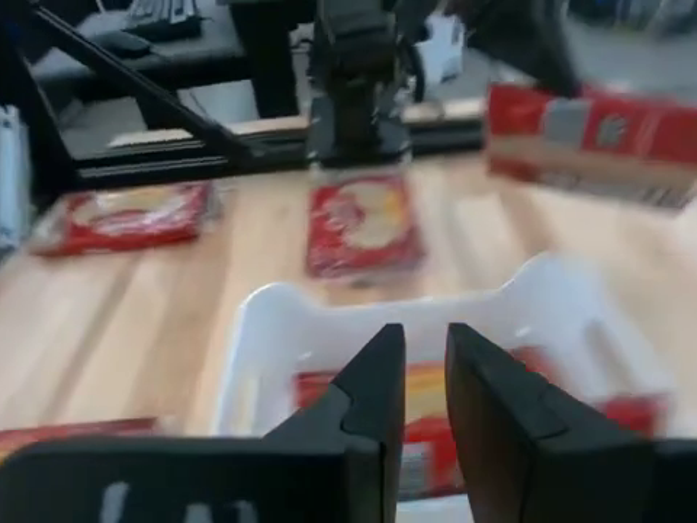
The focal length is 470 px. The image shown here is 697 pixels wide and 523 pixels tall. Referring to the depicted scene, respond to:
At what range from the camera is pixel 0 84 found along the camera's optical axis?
51.7 cm

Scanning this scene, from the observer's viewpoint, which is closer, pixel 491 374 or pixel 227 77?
pixel 491 374

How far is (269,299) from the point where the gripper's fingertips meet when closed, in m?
0.183

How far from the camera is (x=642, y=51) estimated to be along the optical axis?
11.518 ft

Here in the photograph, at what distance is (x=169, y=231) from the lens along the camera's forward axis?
1.541 feet

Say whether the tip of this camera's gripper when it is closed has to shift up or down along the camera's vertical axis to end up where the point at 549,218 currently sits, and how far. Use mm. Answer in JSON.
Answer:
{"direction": "up", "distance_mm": 61}

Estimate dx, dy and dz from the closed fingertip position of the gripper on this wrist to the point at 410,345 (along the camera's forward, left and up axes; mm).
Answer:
(186, -21, -33)

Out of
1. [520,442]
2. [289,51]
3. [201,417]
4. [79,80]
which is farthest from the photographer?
[289,51]

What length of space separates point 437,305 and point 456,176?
28.5cm

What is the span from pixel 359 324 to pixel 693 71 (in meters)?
3.869

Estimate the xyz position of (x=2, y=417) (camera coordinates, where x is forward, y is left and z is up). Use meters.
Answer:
(0.327, 0.231, -0.105)

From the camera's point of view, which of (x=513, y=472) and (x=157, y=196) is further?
(x=157, y=196)

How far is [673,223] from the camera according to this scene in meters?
0.413

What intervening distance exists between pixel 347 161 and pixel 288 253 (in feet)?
0.556

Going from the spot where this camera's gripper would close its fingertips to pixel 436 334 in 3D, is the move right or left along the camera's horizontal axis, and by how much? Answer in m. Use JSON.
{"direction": "right", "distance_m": 0.037}

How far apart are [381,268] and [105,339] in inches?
8.86

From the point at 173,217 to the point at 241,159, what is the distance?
13.1cm

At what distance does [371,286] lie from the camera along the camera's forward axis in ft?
1.280

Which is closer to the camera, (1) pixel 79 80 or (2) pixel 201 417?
(2) pixel 201 417

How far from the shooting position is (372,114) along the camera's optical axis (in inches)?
21.62

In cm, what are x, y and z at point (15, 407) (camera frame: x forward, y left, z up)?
(33.3, 22.6, -9.9)

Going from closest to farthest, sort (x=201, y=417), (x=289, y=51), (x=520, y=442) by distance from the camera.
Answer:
(x=520, y=442)
(x=201, y=417)
(x=289, y=51)

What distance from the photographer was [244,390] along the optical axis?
0.257 metres

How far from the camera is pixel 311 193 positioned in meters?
0.506

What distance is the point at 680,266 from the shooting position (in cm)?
36.6

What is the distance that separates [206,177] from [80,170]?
0.158 metres

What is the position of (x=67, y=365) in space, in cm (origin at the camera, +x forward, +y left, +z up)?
(35.8, 20.6, -7.7)
